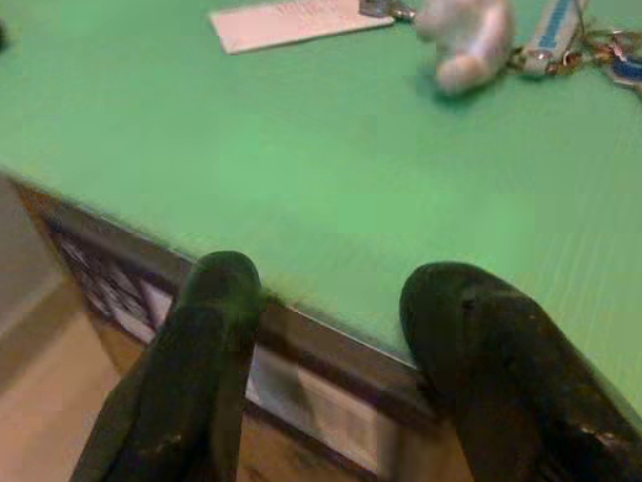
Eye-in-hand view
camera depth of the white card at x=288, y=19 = 23.4 cm
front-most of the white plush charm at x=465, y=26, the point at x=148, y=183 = the point at x=148, y=183
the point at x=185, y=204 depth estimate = 14.0 cm
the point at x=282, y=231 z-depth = 12.9 cm
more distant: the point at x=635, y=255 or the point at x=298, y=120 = the point at x=298, y=120
